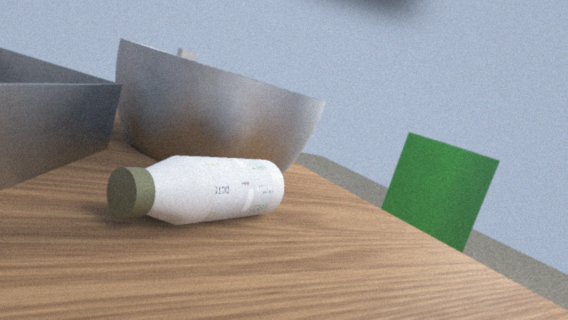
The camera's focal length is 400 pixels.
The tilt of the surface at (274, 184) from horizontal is 63 degrees.
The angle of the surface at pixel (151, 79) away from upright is 6 degrees.
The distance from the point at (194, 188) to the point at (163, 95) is 156 mm.
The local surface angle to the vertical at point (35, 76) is 0 degrees.
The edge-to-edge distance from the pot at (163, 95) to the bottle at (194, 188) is 45 mm.
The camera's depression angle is 10 degrees.
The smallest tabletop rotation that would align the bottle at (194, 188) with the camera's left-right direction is 53 degrees.
